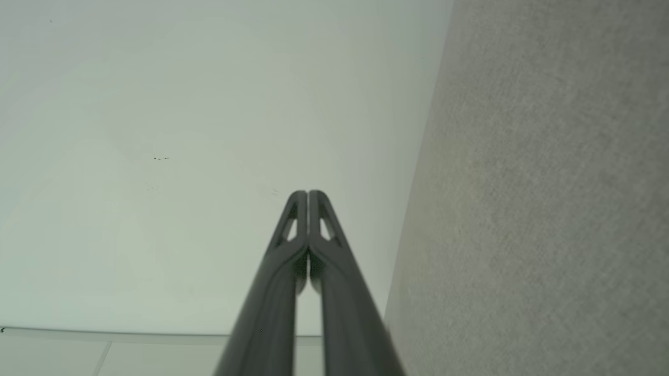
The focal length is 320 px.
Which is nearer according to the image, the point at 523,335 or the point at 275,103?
the point at 523,335

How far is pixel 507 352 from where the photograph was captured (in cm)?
22.1

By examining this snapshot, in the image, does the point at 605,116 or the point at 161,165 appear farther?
the point at 161,165

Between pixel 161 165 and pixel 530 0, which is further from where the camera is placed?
pixel 161 165

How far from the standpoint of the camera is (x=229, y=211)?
0.613 metres

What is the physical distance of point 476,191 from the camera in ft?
0.840

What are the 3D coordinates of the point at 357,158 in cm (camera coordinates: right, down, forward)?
(4.0, -5.5, 58.2)

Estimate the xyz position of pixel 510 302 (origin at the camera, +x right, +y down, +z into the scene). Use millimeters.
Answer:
(116, 76, 217)

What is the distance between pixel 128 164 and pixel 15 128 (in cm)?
20.3

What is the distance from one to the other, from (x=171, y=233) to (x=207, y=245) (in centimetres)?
7.9

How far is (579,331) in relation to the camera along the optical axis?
165mm

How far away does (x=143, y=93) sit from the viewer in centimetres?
47.8

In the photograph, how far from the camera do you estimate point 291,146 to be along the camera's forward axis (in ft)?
1.789

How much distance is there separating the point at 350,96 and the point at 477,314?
37.4 centimetres

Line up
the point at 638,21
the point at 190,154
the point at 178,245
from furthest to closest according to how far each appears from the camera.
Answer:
the point at 178,245 → the point at 190,154 → the point at 638,21

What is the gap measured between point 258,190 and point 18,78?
0.439 m

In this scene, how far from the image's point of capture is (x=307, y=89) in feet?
1.641

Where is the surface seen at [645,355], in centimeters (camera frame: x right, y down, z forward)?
(13.0, 7.0, 13.5)

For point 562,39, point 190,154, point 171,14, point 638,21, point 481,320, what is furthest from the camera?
point 190,154

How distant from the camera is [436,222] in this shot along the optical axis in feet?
1.087

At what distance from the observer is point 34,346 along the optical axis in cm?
70.6

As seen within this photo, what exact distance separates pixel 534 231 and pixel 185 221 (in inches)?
23.62

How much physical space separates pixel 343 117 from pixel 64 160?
0.514m
